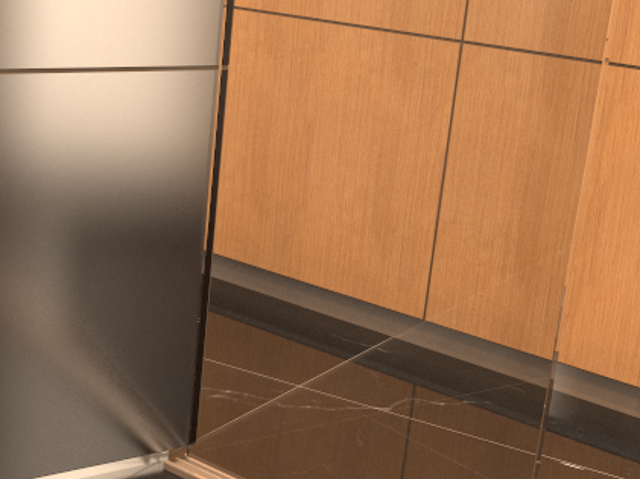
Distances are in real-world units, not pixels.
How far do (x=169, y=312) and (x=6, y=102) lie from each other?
642 mm

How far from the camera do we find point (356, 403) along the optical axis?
277cm

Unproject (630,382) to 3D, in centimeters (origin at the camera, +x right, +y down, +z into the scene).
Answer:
(83, 39, 374)

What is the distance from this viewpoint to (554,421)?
3.70 metres

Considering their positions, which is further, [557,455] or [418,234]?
[557,455]

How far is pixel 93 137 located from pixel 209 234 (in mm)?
378

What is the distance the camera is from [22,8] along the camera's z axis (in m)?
2.56

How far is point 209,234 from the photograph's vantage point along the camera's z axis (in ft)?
9.76

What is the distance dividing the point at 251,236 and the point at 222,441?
0.49 meters

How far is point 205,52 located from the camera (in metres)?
2.87

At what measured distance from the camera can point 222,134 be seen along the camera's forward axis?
2912 millimetres

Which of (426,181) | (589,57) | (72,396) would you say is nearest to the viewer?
(589,57)

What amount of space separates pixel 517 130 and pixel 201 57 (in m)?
0.74

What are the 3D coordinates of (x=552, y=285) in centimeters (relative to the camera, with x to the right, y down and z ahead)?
(41, 8, 246)

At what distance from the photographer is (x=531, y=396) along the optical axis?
2517mm

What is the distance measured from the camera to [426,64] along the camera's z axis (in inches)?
101

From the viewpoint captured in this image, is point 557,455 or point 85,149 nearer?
point 85,149

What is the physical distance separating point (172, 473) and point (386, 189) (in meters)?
0.90

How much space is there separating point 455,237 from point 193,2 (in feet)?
2.46

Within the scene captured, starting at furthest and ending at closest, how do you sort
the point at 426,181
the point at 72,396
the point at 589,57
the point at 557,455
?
the point at 557,455 → the point at 72,396 → the point at 426,181 → the point at 589,57

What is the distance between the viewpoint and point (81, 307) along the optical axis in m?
2.82

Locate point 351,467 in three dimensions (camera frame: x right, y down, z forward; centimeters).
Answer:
(7, 47, 280)
